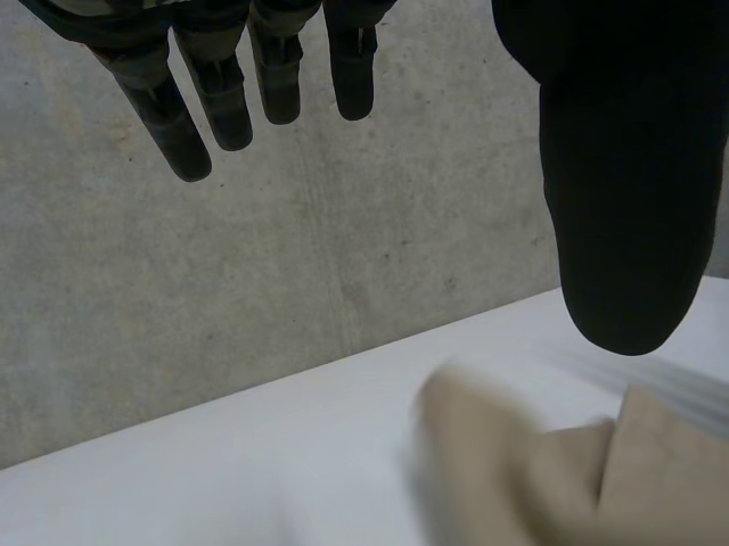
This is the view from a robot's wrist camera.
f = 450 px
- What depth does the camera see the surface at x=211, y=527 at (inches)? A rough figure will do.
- Roughly 17 in from the viewpoint.
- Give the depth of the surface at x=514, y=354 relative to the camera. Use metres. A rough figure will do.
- Around 0.66 m.
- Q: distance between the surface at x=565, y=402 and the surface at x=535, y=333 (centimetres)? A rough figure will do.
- It comes to 20 cm.
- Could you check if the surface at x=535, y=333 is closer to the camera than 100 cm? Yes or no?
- Yes.
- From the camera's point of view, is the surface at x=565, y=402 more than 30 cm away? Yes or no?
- Yes.
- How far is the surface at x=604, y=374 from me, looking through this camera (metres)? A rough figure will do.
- It's roughly 0.55 m from the lens.
